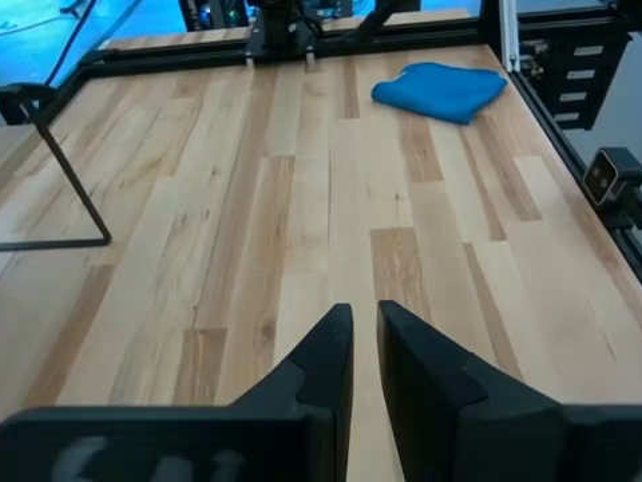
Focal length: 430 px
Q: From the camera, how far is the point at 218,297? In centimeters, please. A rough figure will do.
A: About 42 cm from the camera.
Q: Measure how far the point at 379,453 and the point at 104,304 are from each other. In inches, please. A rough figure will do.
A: Close to 12 in.
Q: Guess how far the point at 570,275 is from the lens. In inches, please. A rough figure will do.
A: About 16 in.
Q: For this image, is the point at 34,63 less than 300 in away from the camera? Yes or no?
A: yes
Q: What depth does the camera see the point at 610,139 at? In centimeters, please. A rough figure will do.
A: Estimated at 202 cm.
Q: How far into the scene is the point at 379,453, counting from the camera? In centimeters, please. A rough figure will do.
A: It's 31 cm away.
